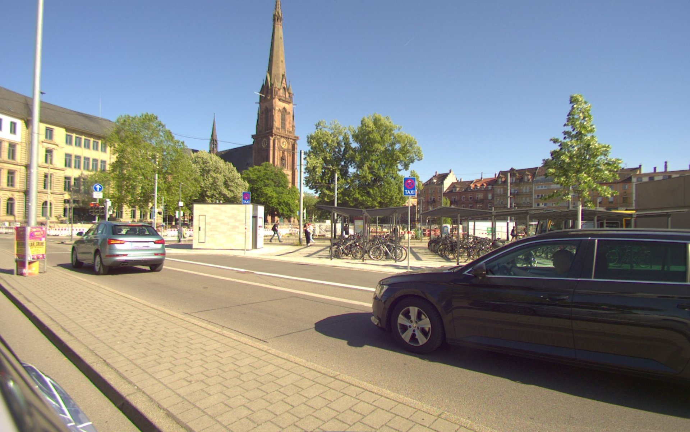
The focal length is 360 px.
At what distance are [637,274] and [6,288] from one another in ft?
35.7

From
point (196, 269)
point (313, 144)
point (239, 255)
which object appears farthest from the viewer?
point (313, 144)

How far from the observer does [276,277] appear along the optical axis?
11.3 meters

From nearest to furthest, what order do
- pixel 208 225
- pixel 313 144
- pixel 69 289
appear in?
pixel 69 289, pixel 208 225, pixel 313 144

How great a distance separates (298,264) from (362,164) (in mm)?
45594

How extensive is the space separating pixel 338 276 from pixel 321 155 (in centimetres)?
5407

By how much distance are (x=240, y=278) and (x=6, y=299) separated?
17.4ft

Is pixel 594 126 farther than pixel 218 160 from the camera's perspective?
No

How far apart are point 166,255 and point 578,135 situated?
13.5 meters

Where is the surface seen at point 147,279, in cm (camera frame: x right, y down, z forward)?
(-540, 176, 1011)

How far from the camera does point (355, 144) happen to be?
66.0 meters

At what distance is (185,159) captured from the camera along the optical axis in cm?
6488

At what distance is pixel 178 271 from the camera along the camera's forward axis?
483 inches

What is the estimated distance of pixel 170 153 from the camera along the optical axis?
2417 inches

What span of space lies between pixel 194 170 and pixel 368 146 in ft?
106

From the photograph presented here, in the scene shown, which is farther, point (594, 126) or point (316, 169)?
point (316, 169)

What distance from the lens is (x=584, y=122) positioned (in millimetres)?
11577

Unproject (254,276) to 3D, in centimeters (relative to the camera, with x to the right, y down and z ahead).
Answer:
(-270, 191, 1140)

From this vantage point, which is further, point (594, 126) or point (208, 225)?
point (208, 225)

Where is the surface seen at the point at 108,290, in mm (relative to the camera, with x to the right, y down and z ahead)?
(-4701, 1492, 7293)

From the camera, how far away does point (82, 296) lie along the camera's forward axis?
670 cm

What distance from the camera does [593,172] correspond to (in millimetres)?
11078

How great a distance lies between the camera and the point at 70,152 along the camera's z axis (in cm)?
6950
